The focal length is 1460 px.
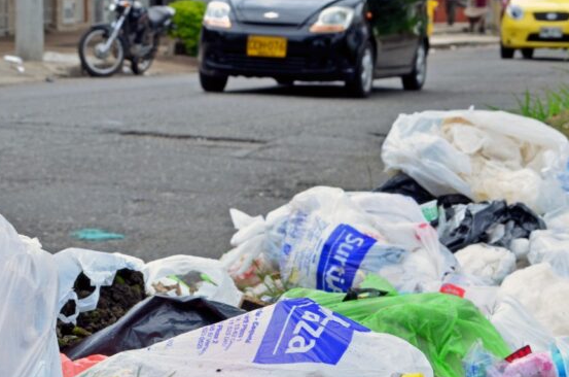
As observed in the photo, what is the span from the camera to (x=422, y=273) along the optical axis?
4508mm

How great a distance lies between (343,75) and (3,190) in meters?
6.63

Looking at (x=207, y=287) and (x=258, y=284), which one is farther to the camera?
(x=258, y=284)

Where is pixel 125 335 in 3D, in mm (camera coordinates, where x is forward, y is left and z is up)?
(3424, 375, -345)

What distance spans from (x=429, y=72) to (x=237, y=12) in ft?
19.7

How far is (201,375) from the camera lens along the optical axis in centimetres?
256

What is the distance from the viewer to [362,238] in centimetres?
455

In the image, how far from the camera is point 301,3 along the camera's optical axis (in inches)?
524

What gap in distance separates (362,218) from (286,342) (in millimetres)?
2087

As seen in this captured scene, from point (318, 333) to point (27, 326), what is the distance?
0.55 meters

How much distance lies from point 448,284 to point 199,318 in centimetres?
113

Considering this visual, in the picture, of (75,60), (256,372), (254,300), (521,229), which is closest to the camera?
(256,372)

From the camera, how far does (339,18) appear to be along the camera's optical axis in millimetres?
13186

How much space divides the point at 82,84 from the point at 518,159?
34.2 ft

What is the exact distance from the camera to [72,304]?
3.72 meters

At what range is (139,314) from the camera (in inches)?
138

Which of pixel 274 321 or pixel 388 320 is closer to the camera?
pixel 274 321

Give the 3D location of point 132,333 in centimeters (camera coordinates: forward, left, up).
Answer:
(343, 36, -34)

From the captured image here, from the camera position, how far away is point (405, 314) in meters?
3.73

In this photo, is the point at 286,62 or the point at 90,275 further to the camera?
the point at 286,62

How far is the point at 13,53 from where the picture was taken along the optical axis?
21.0m

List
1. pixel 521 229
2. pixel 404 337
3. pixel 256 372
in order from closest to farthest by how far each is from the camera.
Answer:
pixel 256 372 < pixel 404 337 < pixel 521 229

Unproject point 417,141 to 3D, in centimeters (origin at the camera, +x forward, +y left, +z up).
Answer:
(567, -52, 18)
